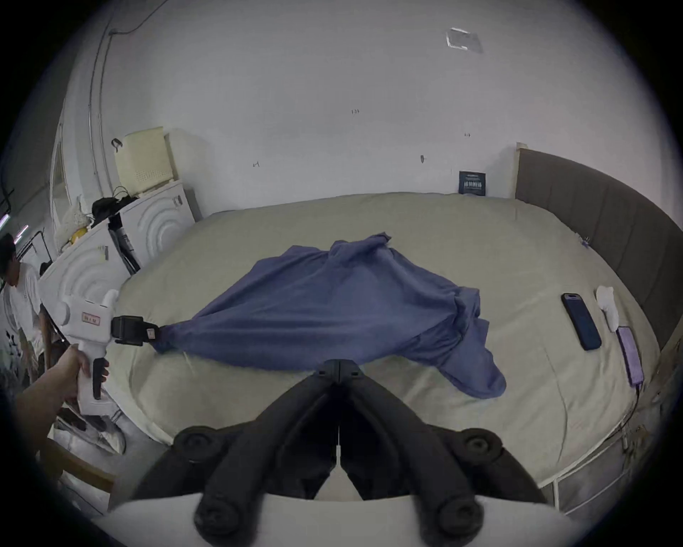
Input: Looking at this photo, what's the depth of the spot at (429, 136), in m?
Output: 0.846 m
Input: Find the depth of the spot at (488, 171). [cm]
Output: 87.1 cm
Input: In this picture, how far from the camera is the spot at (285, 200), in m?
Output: 1.181 m
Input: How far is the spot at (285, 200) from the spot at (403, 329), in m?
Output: 1.149 m
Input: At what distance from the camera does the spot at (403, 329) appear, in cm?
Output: 26.2 cm
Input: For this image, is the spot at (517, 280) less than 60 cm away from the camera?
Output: yes
